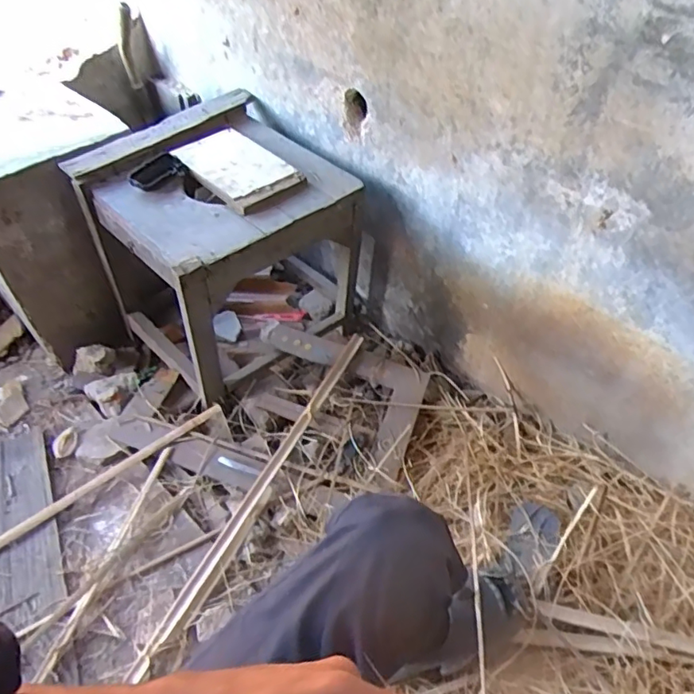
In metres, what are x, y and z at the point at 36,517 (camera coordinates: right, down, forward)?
(-0.589, 0.324, 1.051)

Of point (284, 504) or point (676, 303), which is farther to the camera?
point (284, 504)

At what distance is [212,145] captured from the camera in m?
1.180

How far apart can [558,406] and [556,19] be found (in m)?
0.720

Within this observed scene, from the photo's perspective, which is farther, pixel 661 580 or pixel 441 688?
pixel 661 580

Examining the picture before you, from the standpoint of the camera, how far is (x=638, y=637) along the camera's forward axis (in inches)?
34.59

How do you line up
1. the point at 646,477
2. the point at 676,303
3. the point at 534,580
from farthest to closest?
the point at 646,477 → the point at 534,580 → the point at 676,303

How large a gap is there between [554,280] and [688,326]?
21.7cm

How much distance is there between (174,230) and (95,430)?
48.8cm

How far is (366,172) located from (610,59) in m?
0.542

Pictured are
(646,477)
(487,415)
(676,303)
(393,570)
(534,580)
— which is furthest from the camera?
(487,415)

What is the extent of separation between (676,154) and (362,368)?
73.6 centimetres

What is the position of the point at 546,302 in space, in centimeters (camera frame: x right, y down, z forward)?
(36.4, -8.1, 102.4)

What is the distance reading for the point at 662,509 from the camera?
1.019m

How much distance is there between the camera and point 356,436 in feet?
3.911

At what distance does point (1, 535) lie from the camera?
103.2 cm

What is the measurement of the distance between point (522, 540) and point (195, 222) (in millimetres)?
832

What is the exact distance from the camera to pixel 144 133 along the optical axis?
3.875 ft

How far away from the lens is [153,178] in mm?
1102

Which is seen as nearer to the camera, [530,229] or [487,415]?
[530,229]

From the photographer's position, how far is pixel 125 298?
134.0 cm

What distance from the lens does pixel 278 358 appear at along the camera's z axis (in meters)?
1.324

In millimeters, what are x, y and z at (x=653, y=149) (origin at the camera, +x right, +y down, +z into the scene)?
(410, -264, 753)
